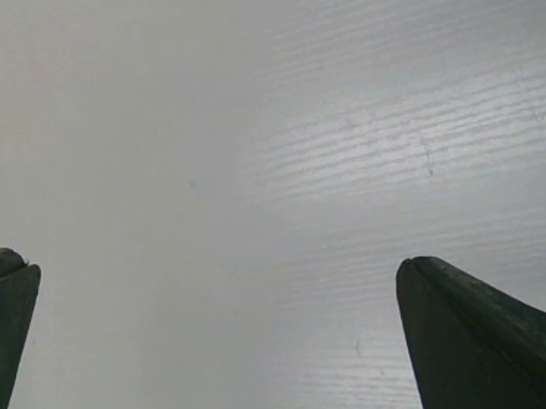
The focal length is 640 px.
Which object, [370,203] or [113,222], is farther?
[113,222]

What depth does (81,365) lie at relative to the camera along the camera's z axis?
1.425 ft

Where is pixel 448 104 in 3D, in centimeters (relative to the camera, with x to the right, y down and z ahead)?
(8.1, -4.7, 30.0)

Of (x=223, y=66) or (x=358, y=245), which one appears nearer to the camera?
(x=358, y=245)

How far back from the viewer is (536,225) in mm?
285

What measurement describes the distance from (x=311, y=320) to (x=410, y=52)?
0.147 meters

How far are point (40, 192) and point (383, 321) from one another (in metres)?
0.262

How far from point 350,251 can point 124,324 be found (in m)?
0.169

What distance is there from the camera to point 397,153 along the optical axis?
314 millimetres

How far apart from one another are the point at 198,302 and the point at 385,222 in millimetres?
127

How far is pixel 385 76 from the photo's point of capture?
31.4cm

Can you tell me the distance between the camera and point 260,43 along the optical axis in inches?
13.68

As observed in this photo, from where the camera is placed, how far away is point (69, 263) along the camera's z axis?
0.434 metres

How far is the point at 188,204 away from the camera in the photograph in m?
0.379

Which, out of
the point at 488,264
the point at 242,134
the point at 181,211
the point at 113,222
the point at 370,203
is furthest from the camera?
the point at 113,222

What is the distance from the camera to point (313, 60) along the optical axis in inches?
13.09

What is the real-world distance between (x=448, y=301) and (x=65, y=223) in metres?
0.359

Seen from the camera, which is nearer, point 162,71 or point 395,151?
point 395,151

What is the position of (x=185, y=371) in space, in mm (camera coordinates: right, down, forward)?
(-54, 102, 388)

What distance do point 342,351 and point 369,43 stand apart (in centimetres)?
15.8

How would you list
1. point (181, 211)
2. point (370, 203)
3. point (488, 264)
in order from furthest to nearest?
point (181, 211), point (370, 203), point (488, 264)

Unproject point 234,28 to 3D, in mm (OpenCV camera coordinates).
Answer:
(-22, -100, 355)

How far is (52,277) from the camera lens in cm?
44.4
